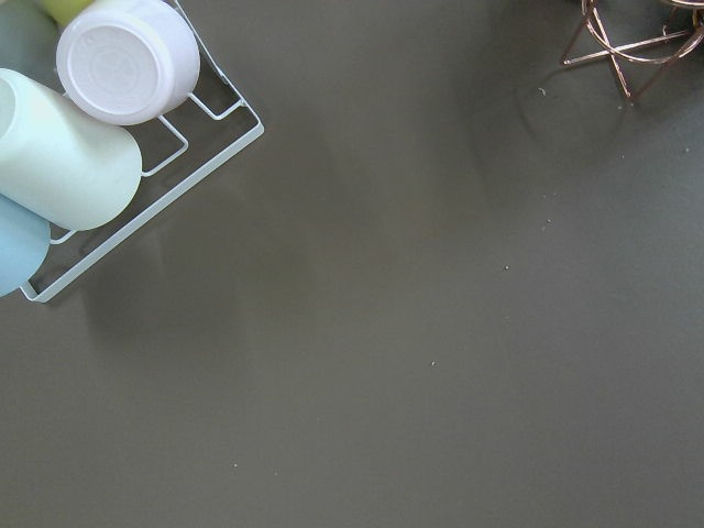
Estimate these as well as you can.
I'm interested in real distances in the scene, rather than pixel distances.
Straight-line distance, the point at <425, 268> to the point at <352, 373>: 10 centimetres.
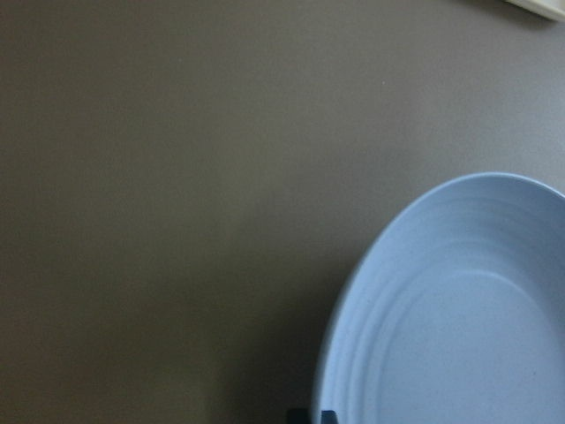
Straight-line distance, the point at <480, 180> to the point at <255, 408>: 15 centimetres.
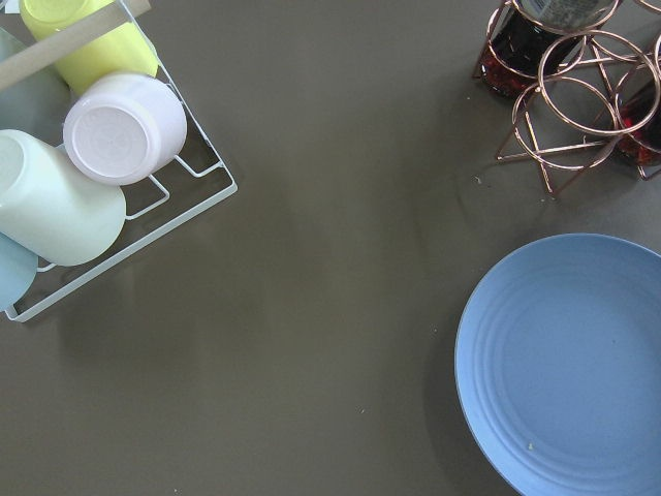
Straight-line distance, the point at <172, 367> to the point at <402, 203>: 25 centimetres.
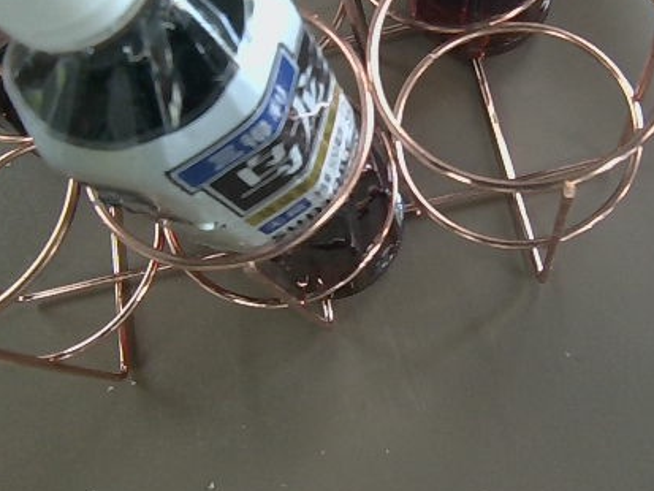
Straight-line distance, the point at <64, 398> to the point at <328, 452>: 12 centimetres.
